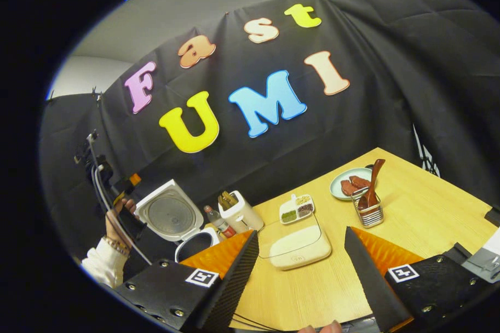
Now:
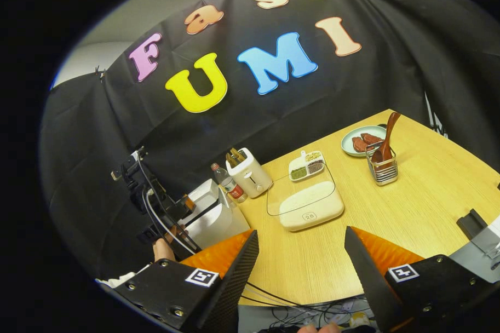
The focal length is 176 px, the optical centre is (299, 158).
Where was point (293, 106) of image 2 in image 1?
[283, 148]
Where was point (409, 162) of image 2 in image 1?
[395, 203]
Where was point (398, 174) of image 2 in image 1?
[384, 217]
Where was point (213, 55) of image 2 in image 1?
[205, 94]
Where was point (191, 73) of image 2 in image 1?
[184, 111]
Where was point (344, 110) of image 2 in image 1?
[333, 151]
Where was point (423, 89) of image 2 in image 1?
[411, 122]
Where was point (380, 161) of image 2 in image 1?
[365, 208]
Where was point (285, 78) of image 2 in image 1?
[275, 120]
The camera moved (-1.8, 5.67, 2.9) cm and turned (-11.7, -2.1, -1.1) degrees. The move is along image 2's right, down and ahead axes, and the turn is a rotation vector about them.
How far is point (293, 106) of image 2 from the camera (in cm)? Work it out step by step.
Same point in image 1: (283, 148)
Lens distortion: too large to triangulate
Estimated depth ≈ 90.0 cm
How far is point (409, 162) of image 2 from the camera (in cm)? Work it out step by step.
Same point in image 1: (395, 203)
Lens distortion: too large to triangulate
Estimated depth ≈ 49.2 cm
